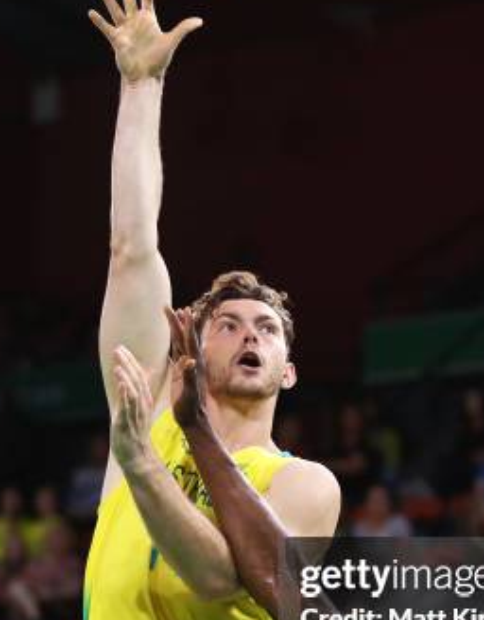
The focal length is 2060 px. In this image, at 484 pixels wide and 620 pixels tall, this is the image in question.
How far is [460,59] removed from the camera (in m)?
19.0

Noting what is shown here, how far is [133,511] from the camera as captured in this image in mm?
4782

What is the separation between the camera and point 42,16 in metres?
20.3

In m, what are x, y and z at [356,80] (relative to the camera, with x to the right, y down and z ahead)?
(1.09, -2.19, 19.78)

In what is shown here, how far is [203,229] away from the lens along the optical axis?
20480mm

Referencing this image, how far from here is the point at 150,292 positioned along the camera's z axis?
195 inches

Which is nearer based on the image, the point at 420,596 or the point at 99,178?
the point at 420,596

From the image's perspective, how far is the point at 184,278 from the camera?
19.9 metres

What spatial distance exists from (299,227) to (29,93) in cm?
387

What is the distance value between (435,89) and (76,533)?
6.08m

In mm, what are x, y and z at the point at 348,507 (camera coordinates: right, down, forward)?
(698, 1292, 13450)

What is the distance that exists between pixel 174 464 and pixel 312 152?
50.2 ft

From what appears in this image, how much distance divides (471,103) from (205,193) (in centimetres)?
311

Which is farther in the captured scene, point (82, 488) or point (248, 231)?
point (248, 231)

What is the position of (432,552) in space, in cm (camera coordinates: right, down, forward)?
(49, 63, 532)

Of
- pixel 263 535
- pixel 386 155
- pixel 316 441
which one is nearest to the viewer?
pixel 263 535

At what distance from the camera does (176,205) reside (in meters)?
20.8

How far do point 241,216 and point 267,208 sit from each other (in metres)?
0.30

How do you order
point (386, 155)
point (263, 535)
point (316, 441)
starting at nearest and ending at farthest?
point (263, 535) < point (316, 441) < point (386, 155)

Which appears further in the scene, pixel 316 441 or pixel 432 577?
pixel 316 441

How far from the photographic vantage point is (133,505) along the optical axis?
4.80m

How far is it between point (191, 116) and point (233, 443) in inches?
638

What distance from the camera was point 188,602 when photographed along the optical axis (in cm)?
461
